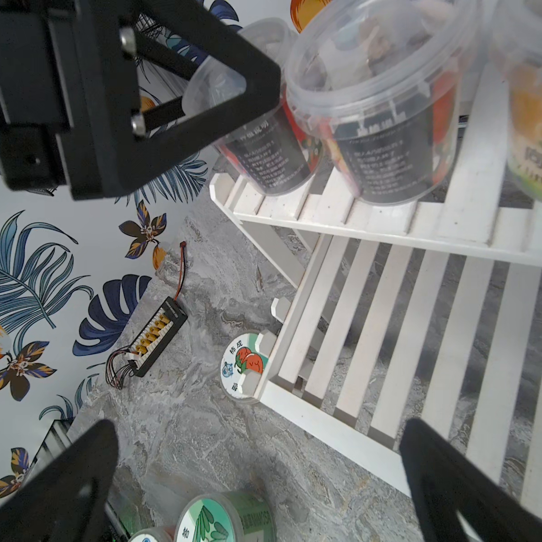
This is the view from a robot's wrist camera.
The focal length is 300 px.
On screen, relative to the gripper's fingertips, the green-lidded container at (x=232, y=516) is lower.
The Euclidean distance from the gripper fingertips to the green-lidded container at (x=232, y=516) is 30 centimeters.
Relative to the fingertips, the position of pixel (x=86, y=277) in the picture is higher.
